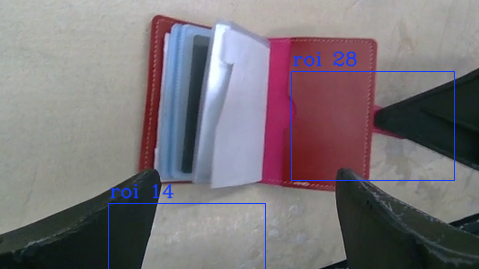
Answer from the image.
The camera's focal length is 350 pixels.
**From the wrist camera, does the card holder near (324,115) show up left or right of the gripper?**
Right.

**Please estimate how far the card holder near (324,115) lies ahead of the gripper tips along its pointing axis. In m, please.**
0.080m.

